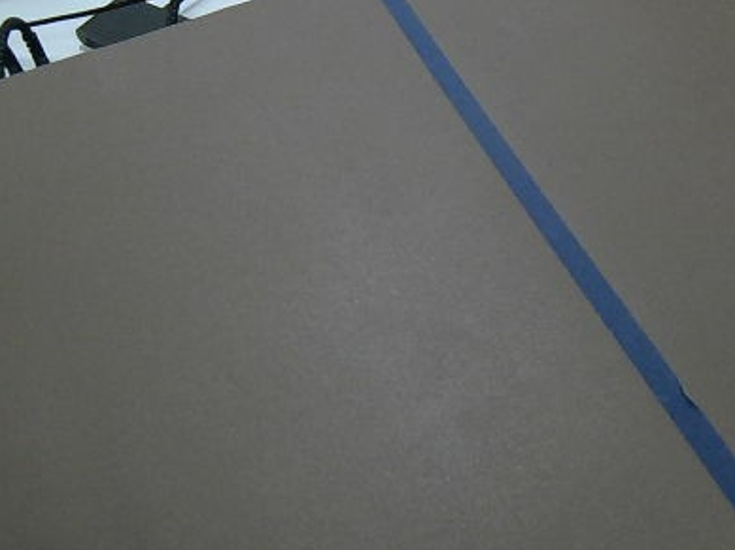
[request] If I'm looking through this camera, how far away is pixel (199, 180)? Use millimeters. Number only.
[reply] 355
[request] If I'm looking through this camera, how far away is pixel (278, 140)? Use millimeters. Number only.
[reply] 365
[request] If I'm looking through this camera, how far away is pixel (25, 95)? Use millimeters. Number only.
[reply] 398
[request] If I'm looking through this camera, how far away is pixel (365, 486)? Use millimeters. Number only.
[reply] 268
[request] If I'm looking through this camera, how far away is pixel (186, 120)? Use millimeters. Number only.
[reply] 378
[request] If I'm looking through this camera, how far away is pixel (257, 405)? Use millimeters. Number only.
[reply] 290
[request] Give the depth of pixel (722, 265) relative to the camera. Use millimeters. Number only.
[reply] 303
[request] How far does pixel (365, 486) sit from pixel (25, 95)? Use millimeters. Number only.
[reply] 247
